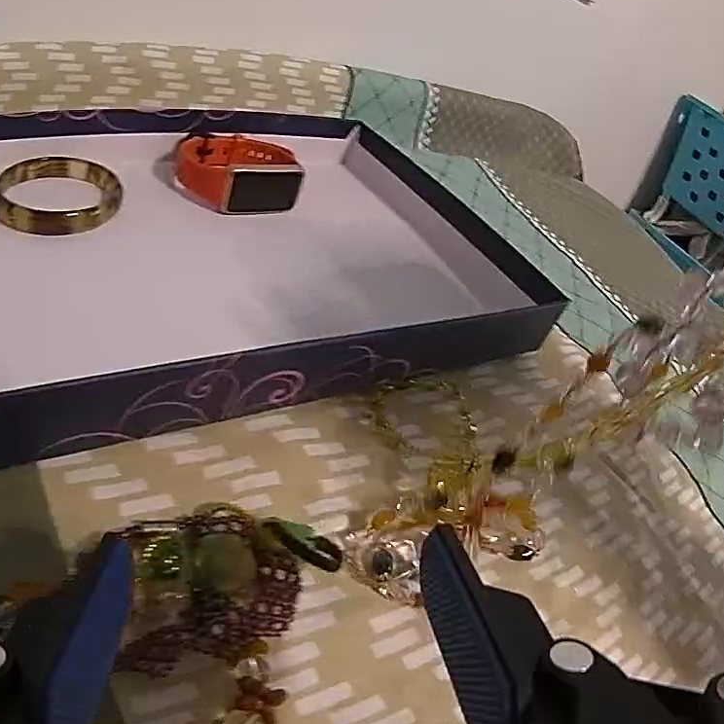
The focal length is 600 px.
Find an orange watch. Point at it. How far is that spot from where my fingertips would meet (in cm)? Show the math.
Where the fingertips would meet: pixel (273, 549), depth ≈ 13.1 cm
Orange watch: pixel (231, 171), depth ≈ 26.3 cm
Ahead = object depth − fingertip depth = 26.3 − 13.1 = 13.2 cm
Right of the fingertips ≈ -2.0 cm
Down from the fingertips ≈ -13.8 cm
Straight-line distance = √(ahead² + right² + down²) = √(13.2² + (-2.0)² + (-13.8)²) = 19.2 cm
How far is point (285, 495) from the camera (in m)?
0.182
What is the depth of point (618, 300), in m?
0.357
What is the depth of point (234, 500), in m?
0.176
